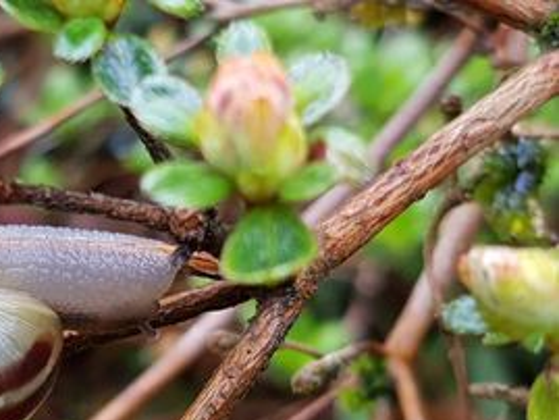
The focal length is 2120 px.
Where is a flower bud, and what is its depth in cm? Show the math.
Position in the image: (252, 125)
Endpoints: (242, 57), (262, 200)
Apparent size = √((262 − 242)² + (200 − 57)²) = 144 px
Actual size ≈ 1.4 cm
Distance = focal length × actual size / apparent size = 2120 × 1.4 / 144 = 20.6 cm
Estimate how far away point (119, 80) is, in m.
0.236
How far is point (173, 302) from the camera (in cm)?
25.1
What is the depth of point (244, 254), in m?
0.212
